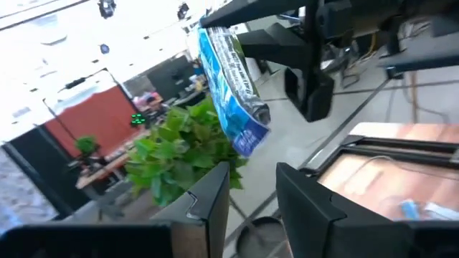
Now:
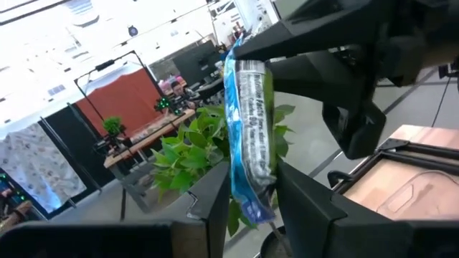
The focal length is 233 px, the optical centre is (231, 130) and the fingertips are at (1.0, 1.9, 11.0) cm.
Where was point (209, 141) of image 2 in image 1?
[177, 135]
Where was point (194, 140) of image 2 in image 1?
[163, 135]
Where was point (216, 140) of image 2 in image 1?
[183, 133]
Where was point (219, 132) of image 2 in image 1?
[183, 126]
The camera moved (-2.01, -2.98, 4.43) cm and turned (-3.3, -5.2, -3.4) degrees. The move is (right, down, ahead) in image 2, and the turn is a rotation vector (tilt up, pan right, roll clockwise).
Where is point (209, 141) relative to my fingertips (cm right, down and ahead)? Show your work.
Same point in image 1: (177, 135)
Lens distortion: small
Without the rotation = (177, 135) rotated by (3.3, 5.2, 3.4) degrees = (199, 119)
Disparity in y = 119 − 141 = -22 px
Pixels from centre = 119 − 130 = -11 px
Depth = (focal length × move down − pixels from centre × move ahead) / disparity = (233 × (-2.98) − (-11) × 4.43) / (-22) = (-694.34 − (-48.73)) / (-22) = -645.61 / (-22) = 29.3 cm
Right of the camera = (x − centre x) × depth / focal length = (209 − 231) × 29.3 / 233 = -2.8 cm
Down from the camera = (y − centre y) × depth / focal length = (141 − 130) × 29.3 / 233 = 1.4 cm
From the fingertips = (right, down, depth) − fingertips = (-2.8, 1.4, 29.3) − (1.0, 1.9, 11.0) = (-3.8, -0.5, 18.3) cm
Between the fingers? no
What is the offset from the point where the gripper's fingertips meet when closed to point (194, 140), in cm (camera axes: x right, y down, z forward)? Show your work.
Same point in image 1: (163, 135)
Lens distortion: small
Without the rotation = (163, 135) rotated by (3.3, 5.2, 3.4) degrees = (186, 118)
Disparity in y = 118 − 140 = -22 px
Pixels from centre = 118 − 130 = -12 px
Depth = (focal length × move down − pixels from centre × move ahead) / disparity = (233 × (-2.98) − (-12) × 4.43) / (-22) = (-694.34 − (-53.16)) / (-22) = -641.18 / (-22) = 29.1 cm
Right of the camera = (x − centre x) × depth / focal length = (194 − 231) × 29.1 / 233 = -4.6 cm
Down from the camera = (y − centre y) × depth / focal length = (140 − 130) × 29.1 / 233 = 1.2 cm
From the fingertips = (right, down, depth) − fingertips = (-4.6, 1.2, 29.1) − (1.0, 1.9, 11.0) = (-5.6, -0.7, 18.1) cm
Between the fingers? no
